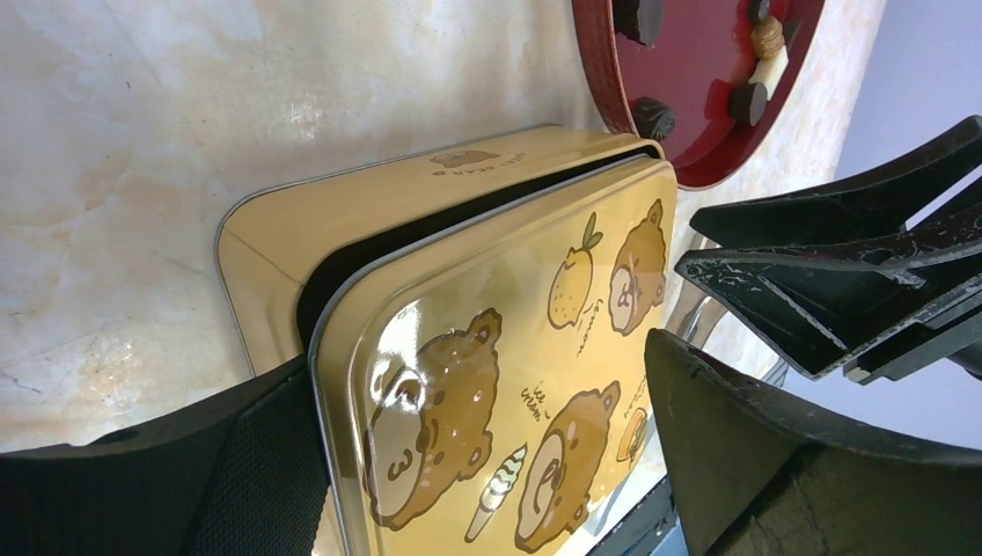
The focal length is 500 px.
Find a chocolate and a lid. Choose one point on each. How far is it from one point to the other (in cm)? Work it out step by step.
Chocolate: pixel (748, 101), depth: about 37.3 cm
Lid: pixel (478, 344), depth: about 14.3 cm
Gap across the image: about 24.6 cm
Depth gap = 37.3 - 14.3 = 23.0 cm
Straight-line distance = sqrt(gap across the image^2 + depth gap^2) = sqrt(24.6^2 + 23.0^2) = 33.7 cm
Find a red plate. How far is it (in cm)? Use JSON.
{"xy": [687, 72], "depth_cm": 32.8}
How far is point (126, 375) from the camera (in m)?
0.154
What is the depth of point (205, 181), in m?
0.153
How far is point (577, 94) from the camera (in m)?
0.261
